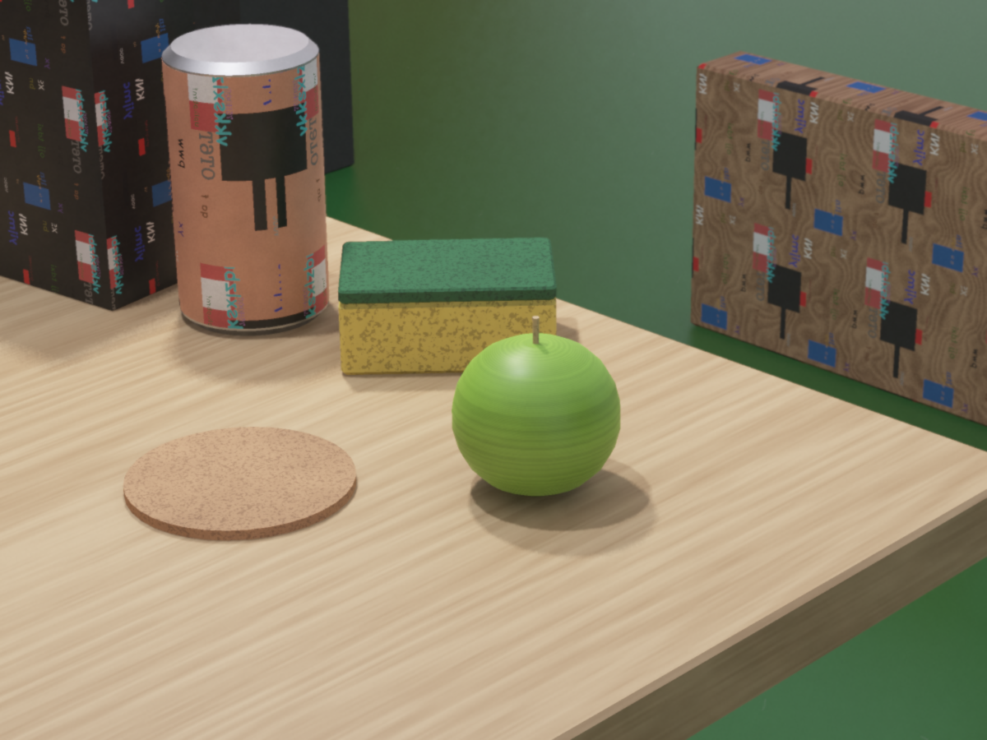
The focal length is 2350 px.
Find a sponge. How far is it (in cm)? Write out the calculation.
Pixel: (439, 301)
Opposite edges: (339, 308), (556, 304)
Apparent size = √((556 - 339)² + (308 - 304)²) = 217 px
Real size ≈ 8.9 cm
Distance = focal length · real size / apparent size = 2350 · 8.9 / 217 = 96.4 cm
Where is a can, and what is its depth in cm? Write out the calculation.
Pixel: (247, 178)
Opposite edges: (238, 24), (255, 335)
Apparent size = √((255 - 238)² + (335 - 24)²) = 311 px
Real size ≈ 13.3 cm
Distance = focal length · real size / apparent size = 2350 · 13.3 / 311 = 100.5 cm
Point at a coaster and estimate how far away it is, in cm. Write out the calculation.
Pixel: (239, 483)
Opposite edges: (123, 483), (355, 483)
Apparent size = 355 - 123 = 232 px
Real size ≈ 8.7 cm
Distance = focal length · real size / apparent size = 2350 · 8.7 / 232 = 88.1 cm
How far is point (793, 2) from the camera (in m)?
3.912
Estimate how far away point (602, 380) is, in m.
0.856
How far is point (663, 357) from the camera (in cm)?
99.0
